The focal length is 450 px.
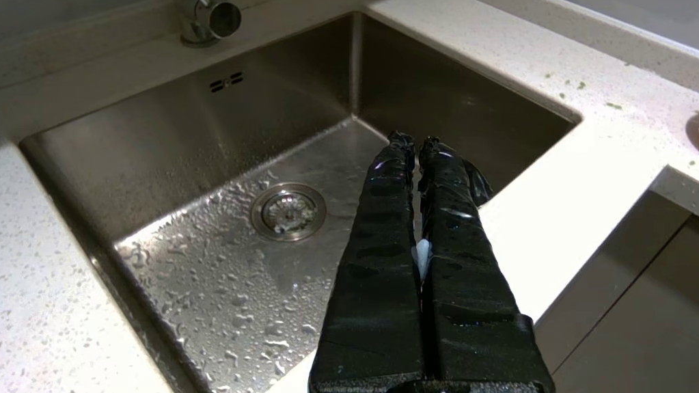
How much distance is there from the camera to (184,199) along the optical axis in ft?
2.16

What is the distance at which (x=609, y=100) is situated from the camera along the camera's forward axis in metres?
0.53

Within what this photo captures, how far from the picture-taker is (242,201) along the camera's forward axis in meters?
0.68

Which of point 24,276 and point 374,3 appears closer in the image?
point 24,276

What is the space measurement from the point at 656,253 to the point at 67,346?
609mm

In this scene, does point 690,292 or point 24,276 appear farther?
point 690,292

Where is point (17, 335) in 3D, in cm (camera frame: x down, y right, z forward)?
(9.7, -23.1, 32.4)

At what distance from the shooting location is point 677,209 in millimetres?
474

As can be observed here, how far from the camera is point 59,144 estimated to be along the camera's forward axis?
0.51 m

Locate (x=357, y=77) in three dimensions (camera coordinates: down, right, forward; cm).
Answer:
(-20.4, 1.5, 76.8)

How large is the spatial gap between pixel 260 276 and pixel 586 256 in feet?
1.28

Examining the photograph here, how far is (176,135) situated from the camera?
1.961 ft

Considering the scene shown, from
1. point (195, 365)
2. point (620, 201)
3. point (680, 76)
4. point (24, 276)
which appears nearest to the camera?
point (24, 276)

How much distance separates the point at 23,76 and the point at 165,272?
0.928 ft

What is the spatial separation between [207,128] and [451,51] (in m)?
0.35

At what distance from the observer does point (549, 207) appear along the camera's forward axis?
409 mm

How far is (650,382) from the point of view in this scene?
0.64m

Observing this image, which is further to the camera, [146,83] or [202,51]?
[202,51]

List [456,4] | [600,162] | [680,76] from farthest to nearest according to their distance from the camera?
[456,4] → [680,76] → [600,162]

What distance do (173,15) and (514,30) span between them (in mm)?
482

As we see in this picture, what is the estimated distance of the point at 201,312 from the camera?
553 millimetres

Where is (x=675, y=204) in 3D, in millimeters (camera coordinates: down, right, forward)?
(9, 357, 473)

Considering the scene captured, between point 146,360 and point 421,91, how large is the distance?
523 millimetres
